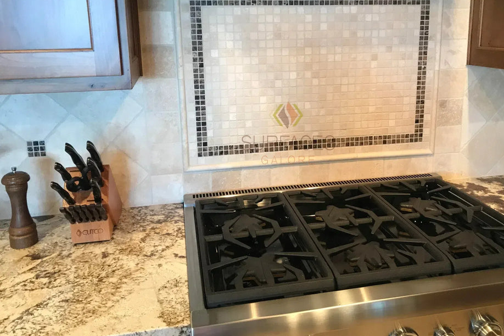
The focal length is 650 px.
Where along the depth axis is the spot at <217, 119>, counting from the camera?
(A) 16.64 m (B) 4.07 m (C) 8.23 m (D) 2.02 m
(D)

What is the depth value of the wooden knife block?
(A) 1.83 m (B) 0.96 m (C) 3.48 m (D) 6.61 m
(A)

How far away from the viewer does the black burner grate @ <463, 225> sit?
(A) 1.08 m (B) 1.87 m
(B)

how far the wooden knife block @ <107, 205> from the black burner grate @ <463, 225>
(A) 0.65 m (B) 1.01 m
(B)

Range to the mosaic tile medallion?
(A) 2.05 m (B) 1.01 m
(A)

